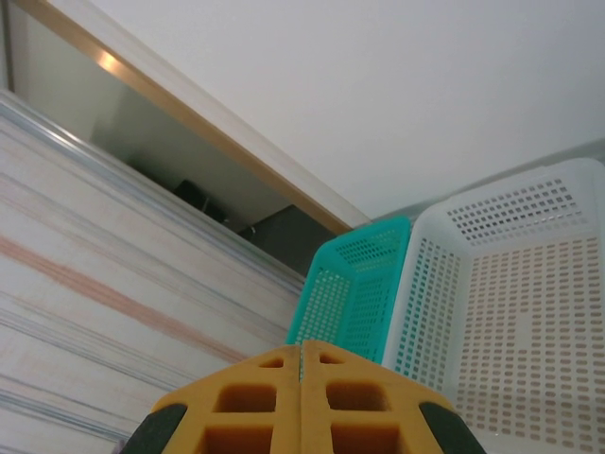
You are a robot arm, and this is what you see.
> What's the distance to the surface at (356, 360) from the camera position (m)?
0.080 meters.
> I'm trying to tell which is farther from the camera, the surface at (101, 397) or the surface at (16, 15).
The surface at (16, 15).
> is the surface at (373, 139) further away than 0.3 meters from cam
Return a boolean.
True
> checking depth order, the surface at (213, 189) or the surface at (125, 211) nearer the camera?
The surface at (125, 211).
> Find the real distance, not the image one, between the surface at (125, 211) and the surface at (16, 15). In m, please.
2.896 meters.
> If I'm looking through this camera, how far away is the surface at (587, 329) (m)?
0.424 meters.
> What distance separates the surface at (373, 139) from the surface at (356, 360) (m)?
0.578 meters.
